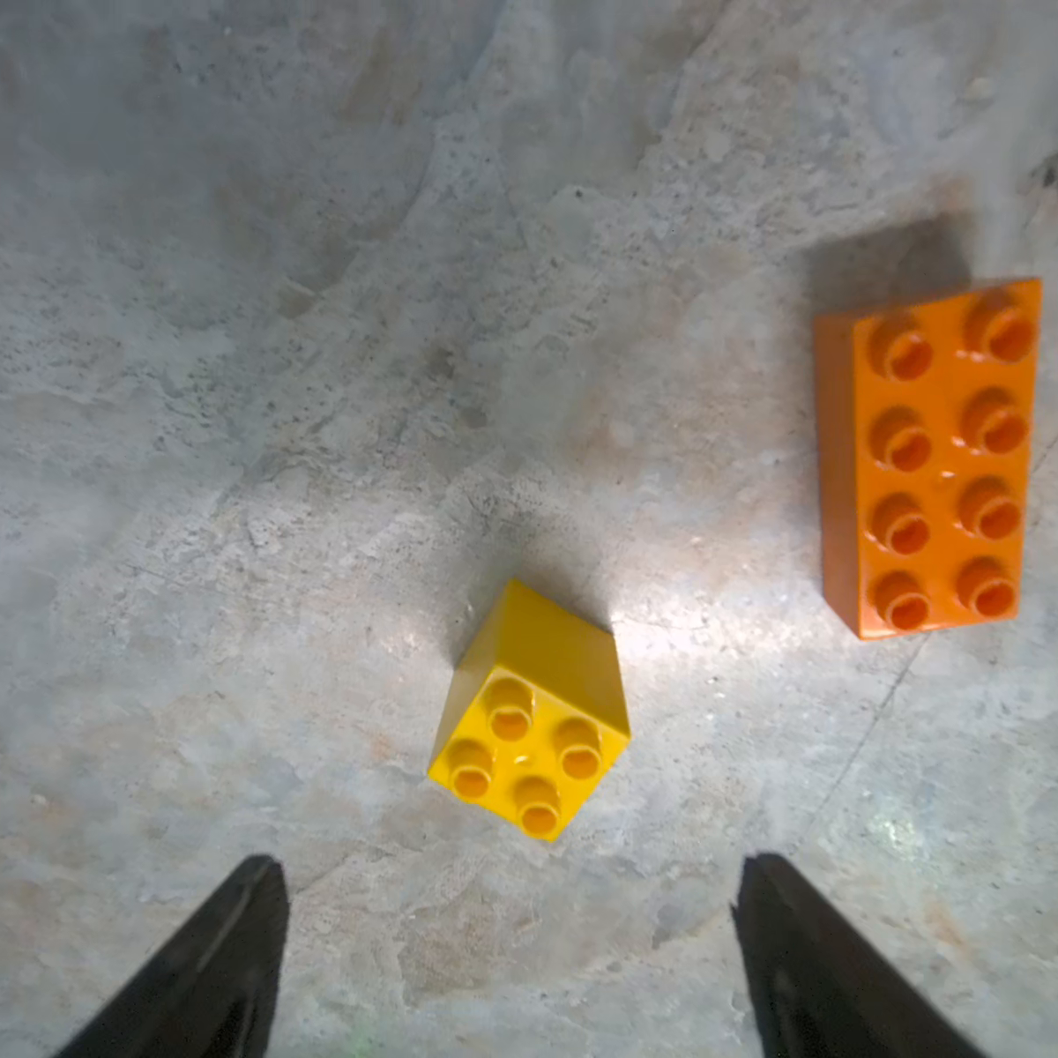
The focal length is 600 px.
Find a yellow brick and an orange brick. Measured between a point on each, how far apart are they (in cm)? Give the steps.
Yellow brick: at (530, 743), depth ≈ 12.1 cm
Orange brick: at (923, 372), depth ≈ 10.7 cm
Offset across the image ≈ 9.7 cm
Depth offset = 12.1 - 10.7 = 1.4 cm
Distance = √(offset across the image² + depth offset²) = √(9.7² + 1.4²) = 9.8 cm
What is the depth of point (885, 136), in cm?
11.4
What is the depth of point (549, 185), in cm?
12.1
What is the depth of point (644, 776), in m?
0.169
